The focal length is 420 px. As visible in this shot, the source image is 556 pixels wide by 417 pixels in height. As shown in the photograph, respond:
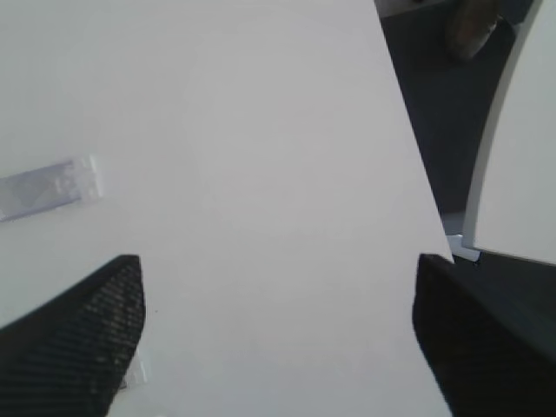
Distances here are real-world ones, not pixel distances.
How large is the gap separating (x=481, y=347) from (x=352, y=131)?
0.305 metres

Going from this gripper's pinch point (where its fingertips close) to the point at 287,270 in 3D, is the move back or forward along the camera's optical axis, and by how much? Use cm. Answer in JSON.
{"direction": "forward", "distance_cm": 23.5}

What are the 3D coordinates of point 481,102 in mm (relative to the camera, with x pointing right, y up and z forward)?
(545, 252, 1159)

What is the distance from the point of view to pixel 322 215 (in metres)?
0.367

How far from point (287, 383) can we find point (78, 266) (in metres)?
0.190

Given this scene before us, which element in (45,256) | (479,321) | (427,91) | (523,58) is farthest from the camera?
(427,91)

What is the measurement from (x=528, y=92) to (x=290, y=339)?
38.8 cm

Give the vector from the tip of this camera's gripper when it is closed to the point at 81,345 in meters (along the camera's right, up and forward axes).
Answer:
(-0.040, -0.006, -0.035)

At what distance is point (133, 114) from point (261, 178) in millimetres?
118

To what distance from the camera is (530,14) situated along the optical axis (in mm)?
511

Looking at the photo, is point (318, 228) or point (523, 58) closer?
point (318, 228)

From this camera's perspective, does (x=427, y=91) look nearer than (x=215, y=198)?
No

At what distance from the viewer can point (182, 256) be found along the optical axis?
345 mm

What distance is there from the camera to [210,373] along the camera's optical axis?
13.35 inches

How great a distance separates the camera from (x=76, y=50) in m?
0.350

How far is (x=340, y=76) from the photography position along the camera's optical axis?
382 millimetres

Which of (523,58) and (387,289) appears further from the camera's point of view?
(523,58)

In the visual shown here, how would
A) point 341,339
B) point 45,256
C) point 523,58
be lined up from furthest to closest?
point 523,58 > point 341,339 > point 45,256

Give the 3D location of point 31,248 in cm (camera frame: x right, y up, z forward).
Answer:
(-19.1, -4.1, 32.9)

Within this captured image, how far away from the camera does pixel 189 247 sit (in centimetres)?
34.7

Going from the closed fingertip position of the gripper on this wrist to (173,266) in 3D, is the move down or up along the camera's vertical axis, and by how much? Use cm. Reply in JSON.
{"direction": "down", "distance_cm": 3.3}

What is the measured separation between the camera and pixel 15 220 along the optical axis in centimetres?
32.9

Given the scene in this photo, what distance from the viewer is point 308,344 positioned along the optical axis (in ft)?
1.159

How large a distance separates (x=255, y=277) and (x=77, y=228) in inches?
5.75

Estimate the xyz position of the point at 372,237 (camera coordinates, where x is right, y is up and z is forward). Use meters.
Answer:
(0.080, -0.037, 0.371)

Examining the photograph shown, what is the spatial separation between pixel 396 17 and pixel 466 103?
11.89 inches

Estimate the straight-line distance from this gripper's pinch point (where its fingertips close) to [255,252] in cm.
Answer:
23.4
